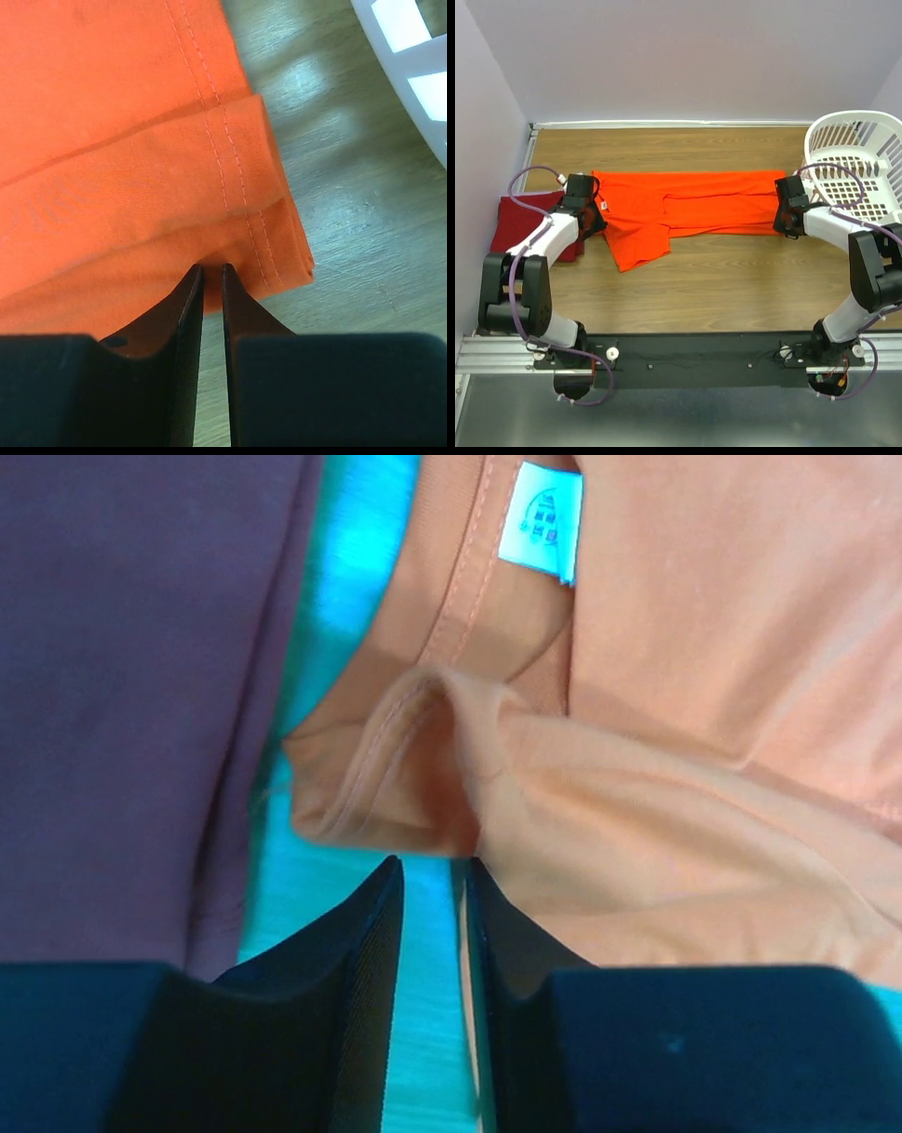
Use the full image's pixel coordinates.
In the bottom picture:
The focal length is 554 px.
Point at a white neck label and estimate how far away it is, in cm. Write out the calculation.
Position in the image: (543, 521)
Opposite edges: (505, 515), (579, 529)
Span in pixels = √((579 − 505)² + (529 − 515)²) = 75 px
Physical span ≈ 2.2 cm
Depth = focal length × physical span / span in pixels = 554 × 2.2 / 75 = 16.3 cm
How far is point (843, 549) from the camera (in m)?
0.174
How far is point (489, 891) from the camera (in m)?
0.115
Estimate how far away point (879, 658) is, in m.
0.187
